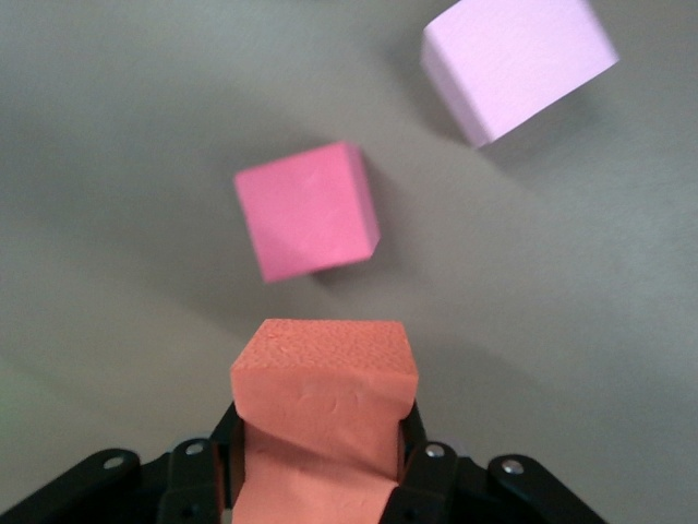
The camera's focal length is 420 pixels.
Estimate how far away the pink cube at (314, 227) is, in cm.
21.2
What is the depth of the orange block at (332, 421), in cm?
13.1
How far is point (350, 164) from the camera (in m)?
0.21
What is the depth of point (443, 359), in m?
0.28
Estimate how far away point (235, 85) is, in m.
0.27
